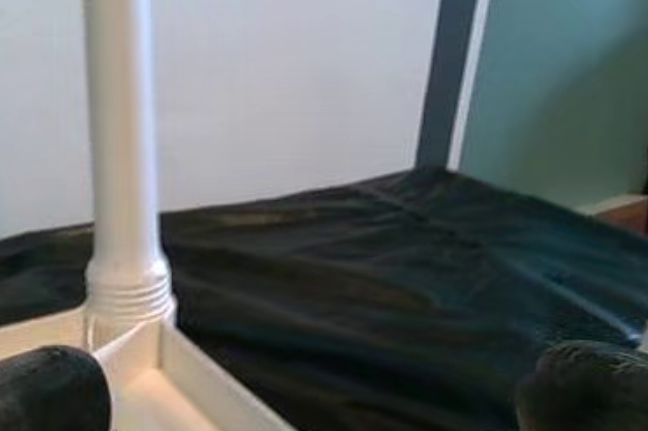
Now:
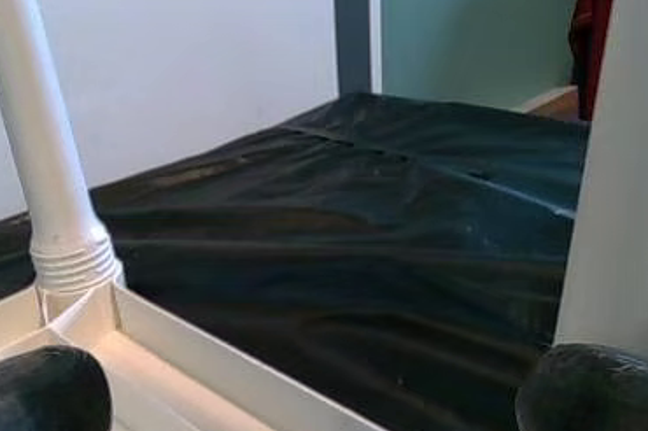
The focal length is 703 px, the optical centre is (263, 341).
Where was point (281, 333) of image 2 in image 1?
[326, 407]
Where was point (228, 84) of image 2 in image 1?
[310, 136]
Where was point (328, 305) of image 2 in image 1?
[379, 386]
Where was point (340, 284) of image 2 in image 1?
[395, 366]
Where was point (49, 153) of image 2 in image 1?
[130, 181]
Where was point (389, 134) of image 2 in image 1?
[463, 215]
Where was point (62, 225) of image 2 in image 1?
[125, 252]
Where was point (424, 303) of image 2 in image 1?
[481, 405]
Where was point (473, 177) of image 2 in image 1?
[545, 278]
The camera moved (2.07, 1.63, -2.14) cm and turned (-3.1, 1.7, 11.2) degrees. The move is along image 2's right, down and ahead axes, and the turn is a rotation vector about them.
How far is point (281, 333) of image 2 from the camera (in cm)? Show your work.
Match in image 1: (326, 407)
Lens distortion: small
Without the rotation = (326, 407) rotated by (3.1, -1.7, -11.2) degrees = (313, 358)
Parallax in x = 313 - 281 = 32 px
Pixels from centre = 313 - 263 = 50 px
Depth = (focal length * move right - pixels from centre * move ahead) / parallax = (703 * 2.07 - 50 * (-2.14)) / 32 = (1455.21 - (-107)) / 32 = 1562.21 / 32 = 48.8 cm
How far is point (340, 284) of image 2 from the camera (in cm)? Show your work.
Match in image 1: (395, 366)
Lens distortion: small
Without the rotation = (395, 366) rotated by (3.1, -1.7, -11.2) degrees = (372, 304)
Parallax in x = 372 - 340 = 32 px
Pixels from centre = 372 - 263 = 109 px
Depth = (focal length * move right - pixels from centre * move ahead) / parallax = (703 * 2.07 - 109 * (-2.14)) / 32 = (1455.21 - (-233.26)) / 32 = 1688.47 / 32 = 52.8 cm
